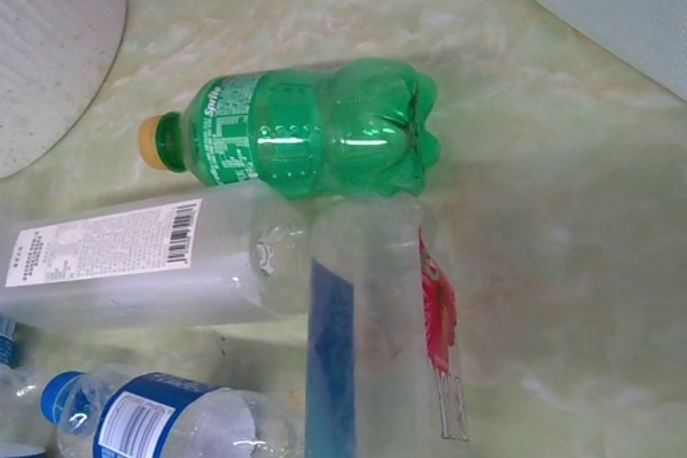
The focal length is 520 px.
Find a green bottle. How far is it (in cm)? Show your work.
Position in the image: (318, 133)
Endpoints: (285, 69), (291, 198)
Size in pixels = √((291 − 285)² + (198 − 69)²) = 129 px
True size ≈ 5.6 cm
Depth = focal length × true size ÷ size in pixels = 520 × 5.6 ÷ 129 = 22.6 cm
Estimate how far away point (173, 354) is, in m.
0.286
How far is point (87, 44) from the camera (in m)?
0.369
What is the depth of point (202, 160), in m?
0.247
